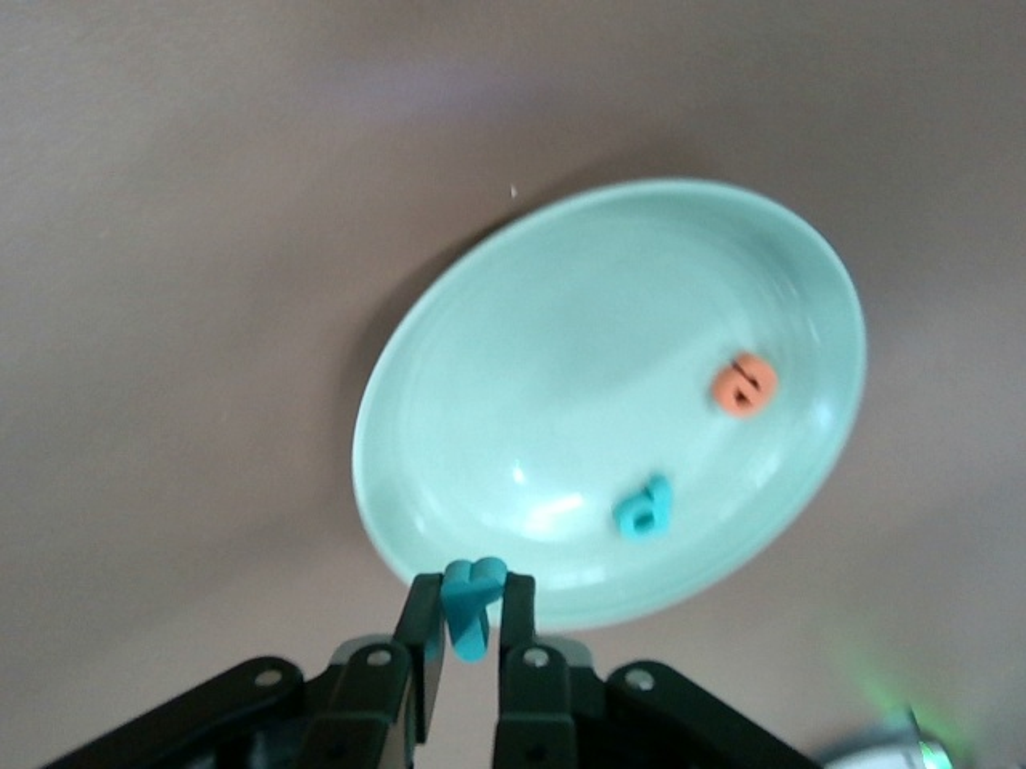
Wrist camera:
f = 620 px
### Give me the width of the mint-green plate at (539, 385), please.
around 0.194 meters

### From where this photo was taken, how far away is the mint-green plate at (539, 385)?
around 0.236 meters

